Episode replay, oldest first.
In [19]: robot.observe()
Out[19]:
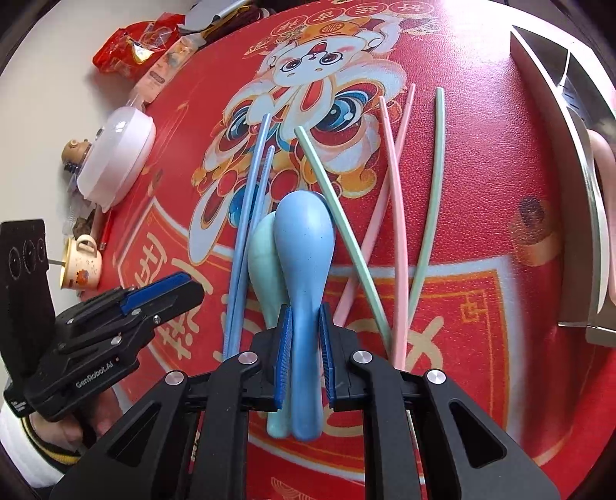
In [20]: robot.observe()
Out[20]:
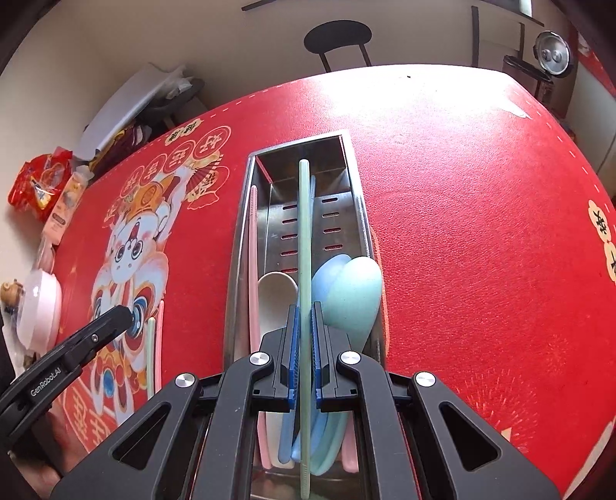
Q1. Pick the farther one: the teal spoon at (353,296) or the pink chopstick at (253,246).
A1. the pink chopstick

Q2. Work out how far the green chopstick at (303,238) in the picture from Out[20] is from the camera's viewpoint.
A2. approx. 13.9 cm

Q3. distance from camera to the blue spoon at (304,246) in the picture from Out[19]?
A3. approx. 12.4 cm

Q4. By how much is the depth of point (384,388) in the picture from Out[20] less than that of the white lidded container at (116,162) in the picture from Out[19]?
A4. 21.5 cm

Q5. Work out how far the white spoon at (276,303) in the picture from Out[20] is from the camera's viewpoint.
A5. approx. 16.5 cm

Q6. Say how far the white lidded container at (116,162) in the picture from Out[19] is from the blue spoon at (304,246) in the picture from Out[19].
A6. approx. 37.7 cm

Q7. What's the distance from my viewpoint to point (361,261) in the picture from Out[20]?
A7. approx. 12.9 cm

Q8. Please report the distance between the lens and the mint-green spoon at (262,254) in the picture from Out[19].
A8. approx. 13.9 cm

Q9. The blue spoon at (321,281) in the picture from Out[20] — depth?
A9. approx. 15.5 cm

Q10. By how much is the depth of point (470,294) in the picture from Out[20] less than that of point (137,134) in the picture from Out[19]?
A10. 15.2 cm

